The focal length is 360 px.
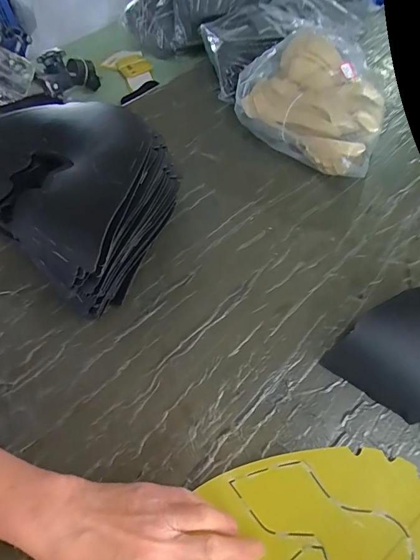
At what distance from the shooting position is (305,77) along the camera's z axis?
551 mm

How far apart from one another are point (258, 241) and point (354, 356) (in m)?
0.193

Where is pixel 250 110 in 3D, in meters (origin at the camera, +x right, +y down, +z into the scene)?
(0.066, -0.275, 0.587)

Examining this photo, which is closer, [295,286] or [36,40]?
[295,286]

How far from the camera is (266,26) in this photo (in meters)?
0.649

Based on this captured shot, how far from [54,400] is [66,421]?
2.9cm

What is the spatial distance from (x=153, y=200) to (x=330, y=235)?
23.9 cm

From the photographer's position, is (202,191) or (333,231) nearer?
(333,231)

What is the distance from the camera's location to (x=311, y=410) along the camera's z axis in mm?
362

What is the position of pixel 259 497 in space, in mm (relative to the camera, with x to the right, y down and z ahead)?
(43, 191, 319)

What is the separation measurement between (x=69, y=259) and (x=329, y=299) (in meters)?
0.293

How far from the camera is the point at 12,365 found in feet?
1.338

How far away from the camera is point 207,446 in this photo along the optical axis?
1.145ft

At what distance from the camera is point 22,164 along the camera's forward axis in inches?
16.47

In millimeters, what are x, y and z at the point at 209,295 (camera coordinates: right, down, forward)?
(-1, 20, 449)

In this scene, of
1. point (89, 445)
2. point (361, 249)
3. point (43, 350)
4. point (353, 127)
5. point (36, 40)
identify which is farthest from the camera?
point (36, 40)

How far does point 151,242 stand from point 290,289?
0.607 ft

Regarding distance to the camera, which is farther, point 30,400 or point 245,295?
point 245,295

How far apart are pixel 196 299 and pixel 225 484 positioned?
0.204m

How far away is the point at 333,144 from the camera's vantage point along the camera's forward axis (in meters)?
0.525

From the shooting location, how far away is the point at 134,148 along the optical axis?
413 millimetres

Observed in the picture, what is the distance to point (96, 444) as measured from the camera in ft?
1.160

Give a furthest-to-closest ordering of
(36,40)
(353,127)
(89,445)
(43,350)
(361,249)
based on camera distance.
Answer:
(36,40) > (353,127) > (361,249) > (43,350) > (89,445)
